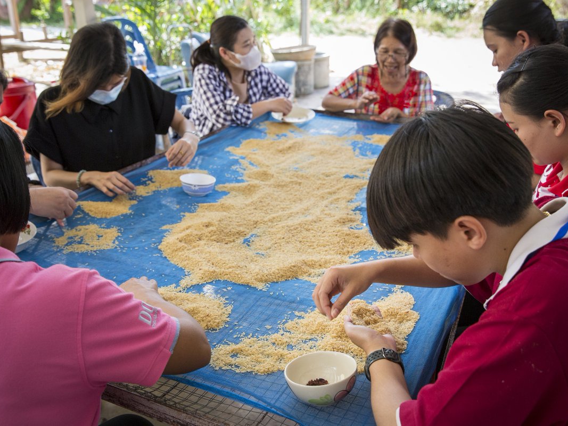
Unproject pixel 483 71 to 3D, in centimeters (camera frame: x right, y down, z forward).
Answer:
(367, -261, 933)

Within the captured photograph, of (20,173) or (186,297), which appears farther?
(186,297)

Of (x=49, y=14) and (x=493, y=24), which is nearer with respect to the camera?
(x=493, y=24)

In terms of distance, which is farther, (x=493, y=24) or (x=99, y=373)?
(x=493, y=24)

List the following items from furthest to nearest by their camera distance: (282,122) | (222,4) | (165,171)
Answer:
(222,4) → (282,122) → (165,171)

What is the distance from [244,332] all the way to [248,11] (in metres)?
7.81

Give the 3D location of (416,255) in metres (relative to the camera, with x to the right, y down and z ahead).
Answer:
(0.30, 0.10, 1.14)

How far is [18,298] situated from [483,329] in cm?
86

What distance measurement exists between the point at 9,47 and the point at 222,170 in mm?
7338

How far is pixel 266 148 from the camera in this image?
302 centimetres

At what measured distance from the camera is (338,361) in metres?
1.27

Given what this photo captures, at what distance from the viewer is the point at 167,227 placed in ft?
6.91

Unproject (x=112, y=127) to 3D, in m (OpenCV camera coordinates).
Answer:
(-0.93, -0.47, 2.77)

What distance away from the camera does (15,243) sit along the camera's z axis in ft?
3.75

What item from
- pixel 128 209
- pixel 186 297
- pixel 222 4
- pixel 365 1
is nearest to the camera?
pixel 186 297

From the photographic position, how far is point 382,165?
1.03 meters

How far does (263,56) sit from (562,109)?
7416 mm

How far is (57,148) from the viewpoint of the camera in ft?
8.61

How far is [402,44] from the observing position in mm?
3534

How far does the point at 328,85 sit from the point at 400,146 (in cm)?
777

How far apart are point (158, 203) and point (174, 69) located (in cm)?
405

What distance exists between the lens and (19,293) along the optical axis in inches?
38.1

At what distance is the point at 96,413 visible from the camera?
1.16 metres
